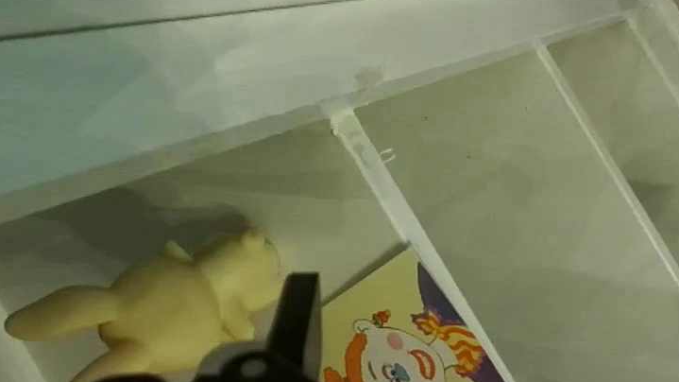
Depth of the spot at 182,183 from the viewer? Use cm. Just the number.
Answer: 41
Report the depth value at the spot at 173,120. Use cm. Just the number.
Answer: 24
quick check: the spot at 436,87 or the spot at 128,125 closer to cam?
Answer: spot at 128,125
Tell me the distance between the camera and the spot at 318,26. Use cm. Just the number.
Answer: 32
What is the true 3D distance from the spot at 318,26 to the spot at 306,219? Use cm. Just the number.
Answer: 10
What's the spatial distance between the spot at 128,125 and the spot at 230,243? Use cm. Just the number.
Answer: 16
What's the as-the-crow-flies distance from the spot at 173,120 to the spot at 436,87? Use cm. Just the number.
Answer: 40
